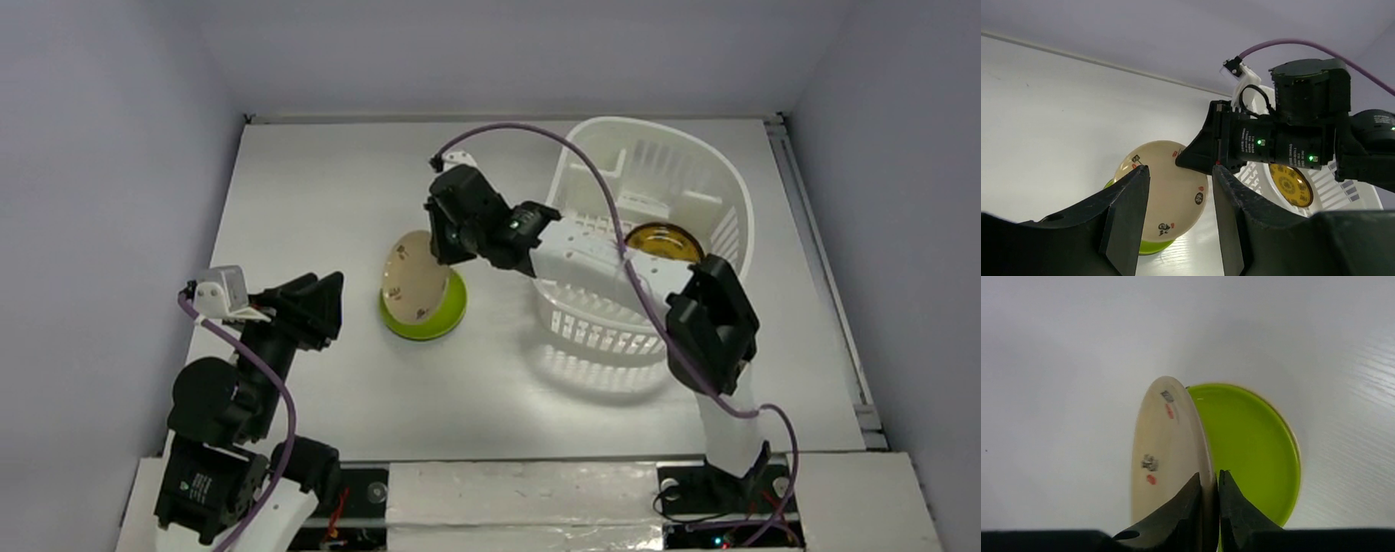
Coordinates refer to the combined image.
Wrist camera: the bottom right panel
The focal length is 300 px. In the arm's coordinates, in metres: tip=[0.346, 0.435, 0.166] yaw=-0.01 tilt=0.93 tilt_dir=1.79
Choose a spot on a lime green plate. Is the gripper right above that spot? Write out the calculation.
Lime green plate: at (1255, 452)
Where the gripper would land: (1254, 463)
Offset right in the picture ≈ 0.001 m
Offset up in the picture ≈ 0.010 m
Picture right, in the arm's axes = (cos(yaw), sin(yaw)) = (cos(-0.01), sin(-0.01)) = (1.000, -0.010)
Picture up, in the arm's axes = (-sin(yaw), cos(yaw)) = (0.010, 1.000)
Move = offset right × picture right + offset up × picture up = 0.001 × (1.000, -0.010) + 0.010 × (0.010, 1.000) = (0.001, 0.010) m
New position = tip + move = (0.346, 0.435) + (0.001, 0.010) = (0.347, 0.445) m
Length of the move = √(0.001² + 0.010²) = 0.010 m
Lined up (within 0.02 m)? 0.010 < 0.02, so yes
